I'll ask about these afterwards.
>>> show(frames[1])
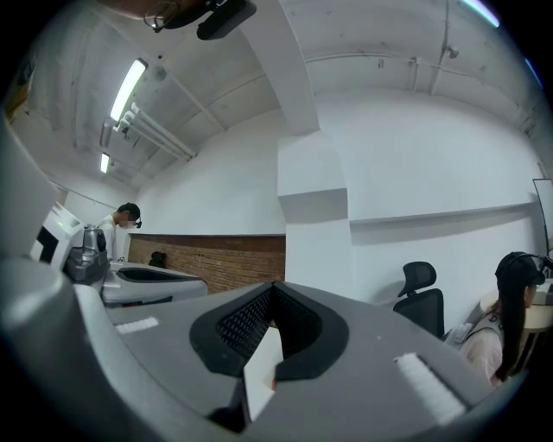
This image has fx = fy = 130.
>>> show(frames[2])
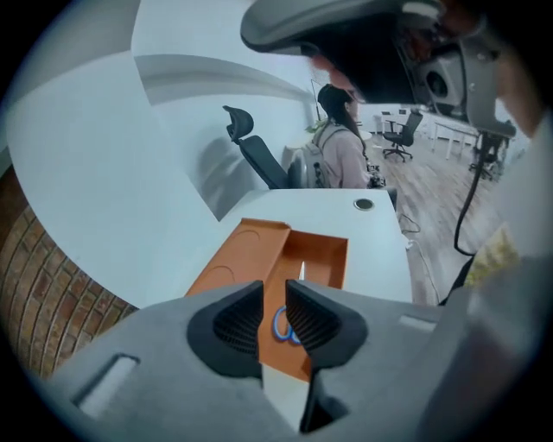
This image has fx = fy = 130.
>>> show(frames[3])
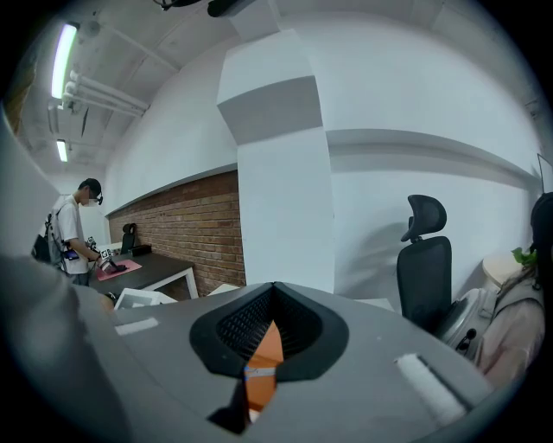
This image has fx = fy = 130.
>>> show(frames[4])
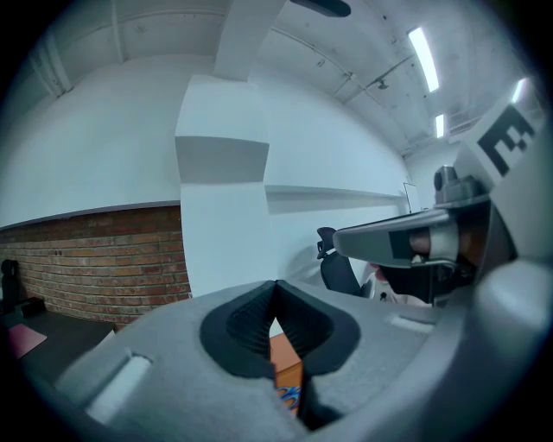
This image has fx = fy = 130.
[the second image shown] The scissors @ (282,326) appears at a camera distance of 195 mm.
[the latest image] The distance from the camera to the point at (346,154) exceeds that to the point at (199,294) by 711 mm.
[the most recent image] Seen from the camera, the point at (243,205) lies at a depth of 622 mm.
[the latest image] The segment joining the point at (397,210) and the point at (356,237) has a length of 2933 mm.
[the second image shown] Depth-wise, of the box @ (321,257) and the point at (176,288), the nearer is the box @ (321,257).
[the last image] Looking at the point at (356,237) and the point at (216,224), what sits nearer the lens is the point at (356,237).
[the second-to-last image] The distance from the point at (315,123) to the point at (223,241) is 884 mm.
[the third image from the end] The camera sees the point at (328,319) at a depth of 60 mm.
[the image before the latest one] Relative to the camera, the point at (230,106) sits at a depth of 423 mm.
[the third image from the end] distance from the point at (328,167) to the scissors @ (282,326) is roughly 645 mm
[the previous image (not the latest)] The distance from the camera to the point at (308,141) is 477 mm.
